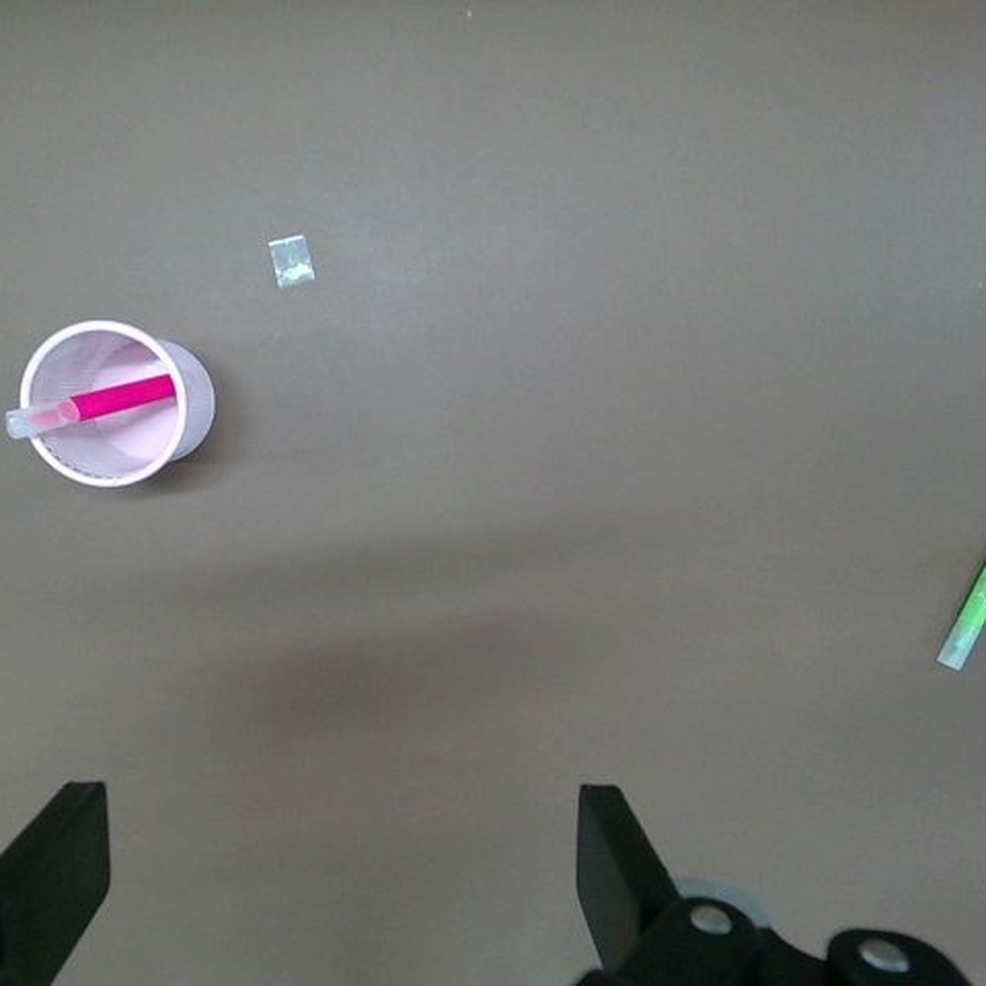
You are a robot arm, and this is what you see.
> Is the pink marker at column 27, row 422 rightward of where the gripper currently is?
nope
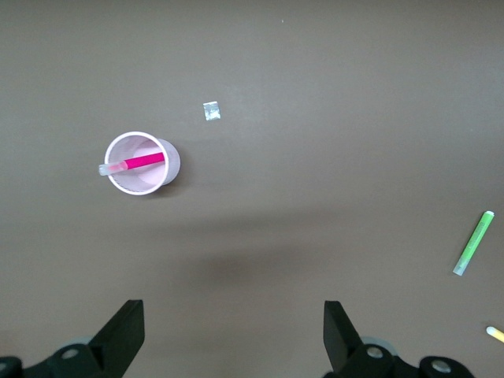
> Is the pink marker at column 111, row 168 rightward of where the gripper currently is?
nope
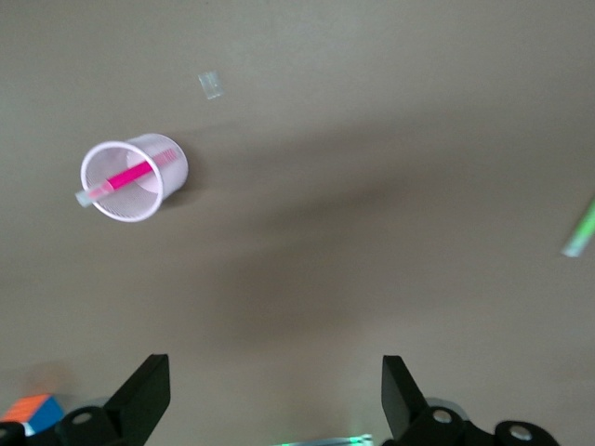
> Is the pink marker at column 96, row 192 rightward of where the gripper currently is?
nope
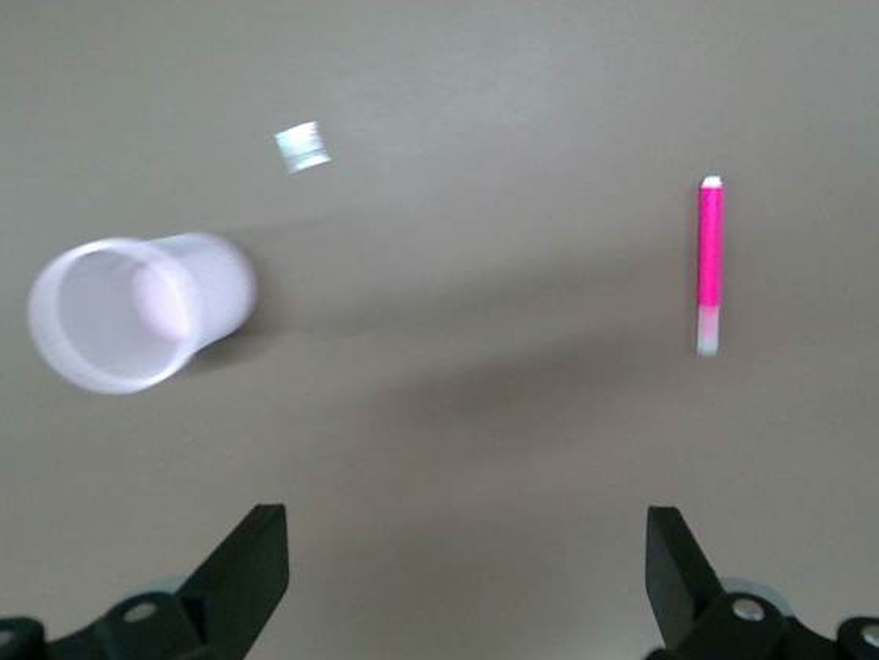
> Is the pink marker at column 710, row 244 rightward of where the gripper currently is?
yep
